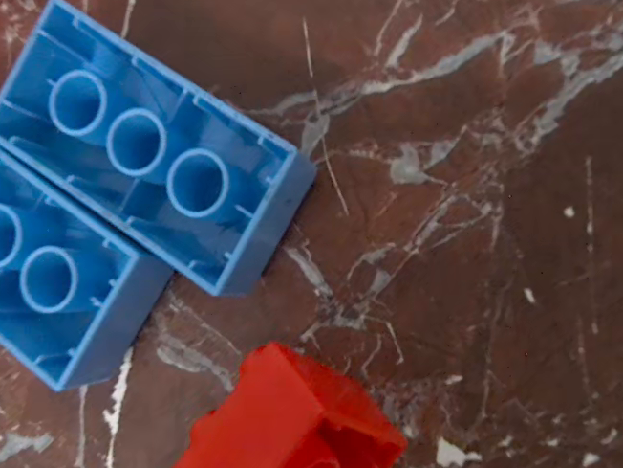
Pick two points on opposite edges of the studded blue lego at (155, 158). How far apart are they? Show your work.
Real span ~ 6.8 cm
Opposite edges: (13, 69), (281, 238)
Span in pixels = sqrt((281 - 13)**2 + (238 - 69)**2) = 317 px
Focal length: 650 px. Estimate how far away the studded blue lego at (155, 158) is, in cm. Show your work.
Distance = focal length * real span / span in pixels = 650 * 6.8 / 317 = 13.9 cm
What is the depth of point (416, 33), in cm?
14.7
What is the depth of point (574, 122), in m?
0.139
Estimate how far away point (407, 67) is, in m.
0.147
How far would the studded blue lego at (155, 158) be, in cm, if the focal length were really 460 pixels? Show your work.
Distance = focal length * real span / span in pixels = 460 * 6.8 / 317 = 9.9 cm
